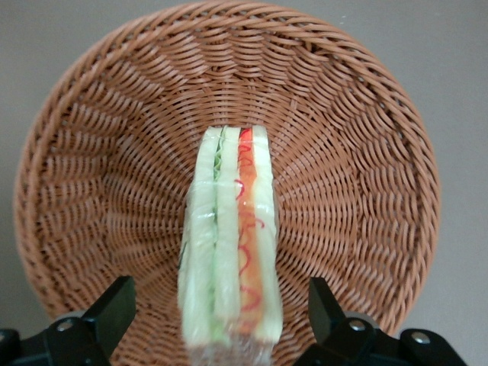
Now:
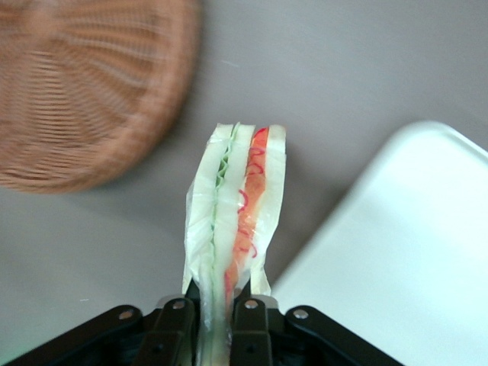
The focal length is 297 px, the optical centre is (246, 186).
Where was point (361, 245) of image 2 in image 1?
out of view
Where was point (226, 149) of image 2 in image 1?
moved
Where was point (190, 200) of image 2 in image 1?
moved
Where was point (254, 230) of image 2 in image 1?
moved
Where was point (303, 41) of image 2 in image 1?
[454, 316]
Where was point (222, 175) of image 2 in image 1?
moved
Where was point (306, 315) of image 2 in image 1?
on the gripper
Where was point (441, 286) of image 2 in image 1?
out of view
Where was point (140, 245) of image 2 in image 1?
out of view
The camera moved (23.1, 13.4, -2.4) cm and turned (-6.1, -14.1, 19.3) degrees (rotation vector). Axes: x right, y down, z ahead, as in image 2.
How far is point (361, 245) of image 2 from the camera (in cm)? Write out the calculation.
In image 1: out of view, so can't triangulate
Estimated depth ≈ 28.4 cm
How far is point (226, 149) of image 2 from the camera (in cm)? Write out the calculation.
In image 1: it moved, so can't triangulate
Estimated depth ≈ 15.2 cm
